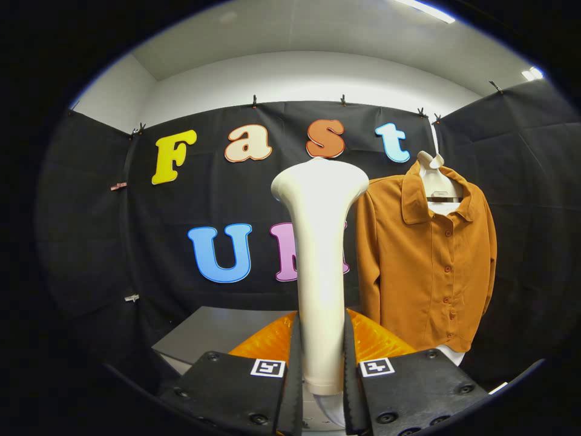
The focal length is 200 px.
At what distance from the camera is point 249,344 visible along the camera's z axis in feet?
0.28

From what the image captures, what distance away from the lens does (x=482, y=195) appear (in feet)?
1.23

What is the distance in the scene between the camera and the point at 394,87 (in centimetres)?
101.1

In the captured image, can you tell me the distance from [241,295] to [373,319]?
0.73 m

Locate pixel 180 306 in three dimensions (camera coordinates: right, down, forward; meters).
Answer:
(-0.642, 0.540, 0.872)

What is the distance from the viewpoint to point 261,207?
3.075ft

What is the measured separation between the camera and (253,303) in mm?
914

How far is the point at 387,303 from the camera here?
35.8 cm

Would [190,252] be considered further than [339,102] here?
No

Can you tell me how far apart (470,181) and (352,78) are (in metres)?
1.10

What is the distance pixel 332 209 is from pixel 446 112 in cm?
175.9

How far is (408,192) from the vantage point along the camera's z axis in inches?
15.08

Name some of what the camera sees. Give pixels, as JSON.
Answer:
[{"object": "white hanger", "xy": [438, 181]}]

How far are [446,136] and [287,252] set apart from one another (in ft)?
4.37

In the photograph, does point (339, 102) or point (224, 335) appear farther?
point (339, 102)

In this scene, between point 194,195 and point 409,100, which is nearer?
point 194,195

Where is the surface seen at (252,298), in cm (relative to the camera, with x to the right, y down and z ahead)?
(-20.9, 46.1, 91.5)

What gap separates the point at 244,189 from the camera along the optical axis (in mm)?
931
